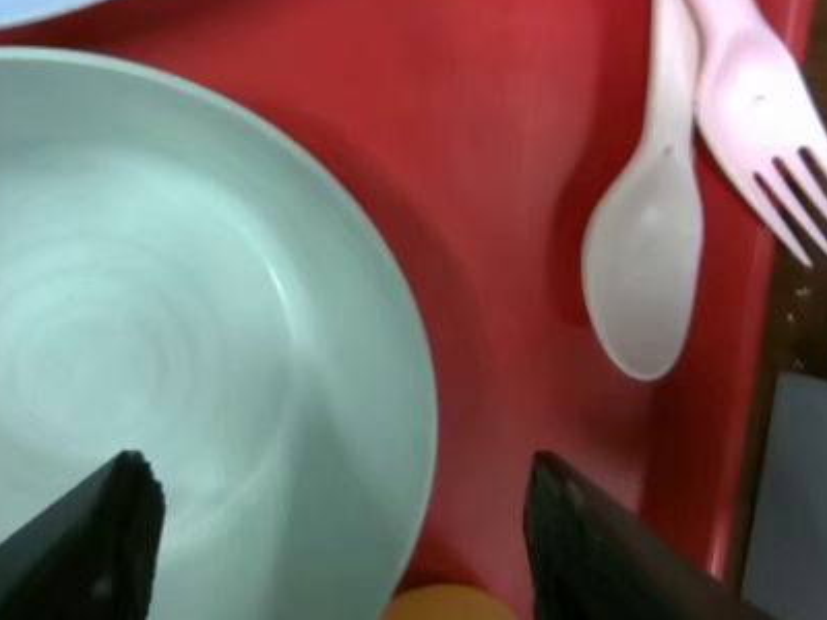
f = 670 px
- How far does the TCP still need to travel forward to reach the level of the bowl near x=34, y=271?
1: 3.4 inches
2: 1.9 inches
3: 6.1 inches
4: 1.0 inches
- 2: 1.9 inches
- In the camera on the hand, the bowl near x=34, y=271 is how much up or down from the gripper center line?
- Up by 0.4 inches
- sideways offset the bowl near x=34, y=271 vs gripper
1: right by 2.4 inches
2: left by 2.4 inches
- 2: left by 2.4 inches
